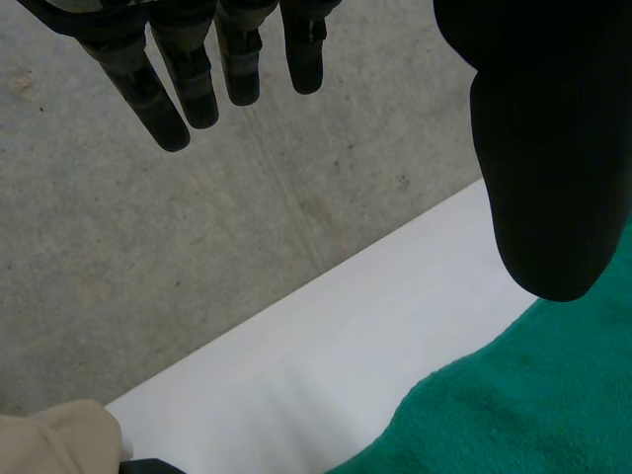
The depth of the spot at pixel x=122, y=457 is 39 cm.
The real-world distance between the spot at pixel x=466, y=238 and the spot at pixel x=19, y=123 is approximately 58 cm.
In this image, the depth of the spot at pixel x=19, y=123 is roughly 45 cm.
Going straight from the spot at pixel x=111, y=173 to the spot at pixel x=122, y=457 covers 33 cm.
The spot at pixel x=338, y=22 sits 62 cm from the camera.
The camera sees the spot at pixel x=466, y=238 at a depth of 54 cm.
